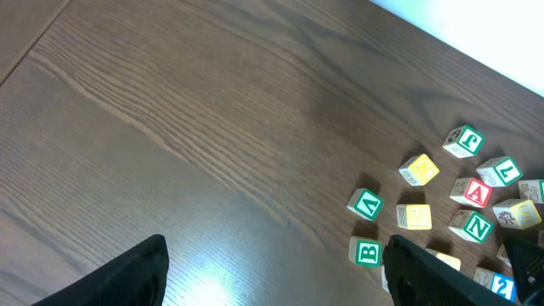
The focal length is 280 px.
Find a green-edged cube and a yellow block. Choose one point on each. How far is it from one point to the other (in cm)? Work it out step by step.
Green-edged cube: pixel (365, 204), depth ≈ 34.5 cm
Yellow block: pixel (423, 169), depth ≈ 35.1 cm
Offset in the image plane ≈ 8.8 cm
Depth offset = 35.1 - 34.5 = 0.6 cm
Total distance = √(offset in the image plane² + depth offset²) = √(8.8² + 0.6²) = 8.8 cm
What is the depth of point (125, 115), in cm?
39.3
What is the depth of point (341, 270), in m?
0.362
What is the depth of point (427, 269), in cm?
7.0
